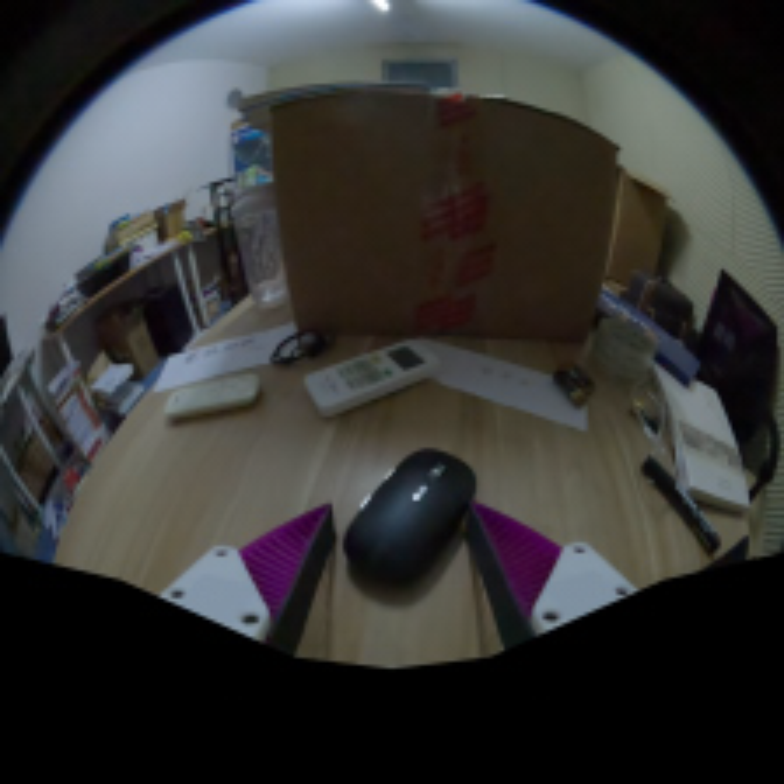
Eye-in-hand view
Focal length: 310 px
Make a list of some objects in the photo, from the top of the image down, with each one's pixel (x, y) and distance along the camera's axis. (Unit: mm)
1. cardboard box: [404, 215]; 282 mm
2. clear plastic bottle: [253, 215]; 358 mm
3. cardboard box: [169, 218]; 1537 mm
4. white paper sheet: [253, 351]; 367 mm
5. small black metal object: [572, 379]; 290 mm
6. white remote control: [344, 386]; 283 mm
7. white remote control: [236, 390]; 286 mm
8. white paper sheet: [537, 393]; 294 mm
9. black computer mouse: [407, 523]; 165 mm

